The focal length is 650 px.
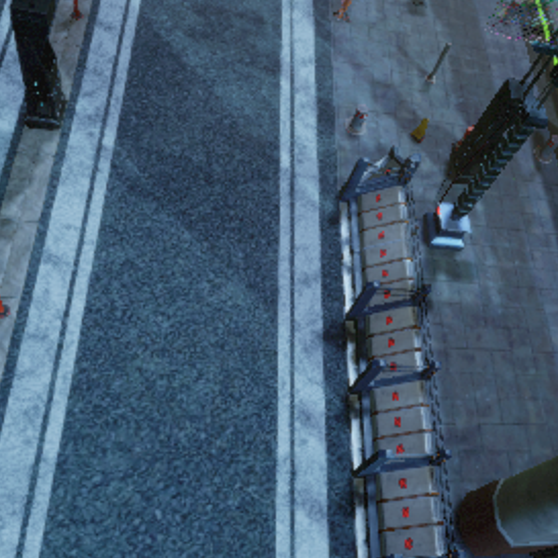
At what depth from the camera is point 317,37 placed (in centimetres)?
1355

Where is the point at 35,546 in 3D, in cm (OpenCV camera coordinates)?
(-277, 310, 873)

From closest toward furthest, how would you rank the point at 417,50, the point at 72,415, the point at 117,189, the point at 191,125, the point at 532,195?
1. the point at 72,415
2. the point at 117,189
3. the point at 191,125
4. the point at 532,195
5. the point at 417,50

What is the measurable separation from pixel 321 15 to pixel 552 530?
11043mm

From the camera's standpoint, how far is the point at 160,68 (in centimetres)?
1235

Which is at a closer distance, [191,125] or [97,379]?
[97,379]

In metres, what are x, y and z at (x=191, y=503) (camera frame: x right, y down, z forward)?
(-1.05, 2.86, 9.18)

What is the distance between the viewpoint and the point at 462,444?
10132 millimetres

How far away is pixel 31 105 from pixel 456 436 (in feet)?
27.7

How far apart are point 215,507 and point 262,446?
3.21 ft

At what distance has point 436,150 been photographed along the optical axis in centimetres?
1276

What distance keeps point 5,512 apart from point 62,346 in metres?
2.11

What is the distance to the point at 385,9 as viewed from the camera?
14.4 metres

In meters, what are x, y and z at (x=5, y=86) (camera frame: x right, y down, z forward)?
(-4.49, -3.29, 11.55)

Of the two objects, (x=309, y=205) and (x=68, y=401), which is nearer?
(x=68, y=401)

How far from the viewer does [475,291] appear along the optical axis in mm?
11419

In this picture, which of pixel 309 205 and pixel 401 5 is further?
pixel 401 5

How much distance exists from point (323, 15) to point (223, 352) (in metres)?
8.04

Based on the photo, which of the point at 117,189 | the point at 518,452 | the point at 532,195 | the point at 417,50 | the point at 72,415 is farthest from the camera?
the point at 417,50

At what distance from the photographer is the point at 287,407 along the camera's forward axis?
9940 millimetres

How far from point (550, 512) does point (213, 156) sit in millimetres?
7735

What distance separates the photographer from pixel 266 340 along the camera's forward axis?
1035 centimetres

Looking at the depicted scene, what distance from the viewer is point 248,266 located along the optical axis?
10851 millimetres
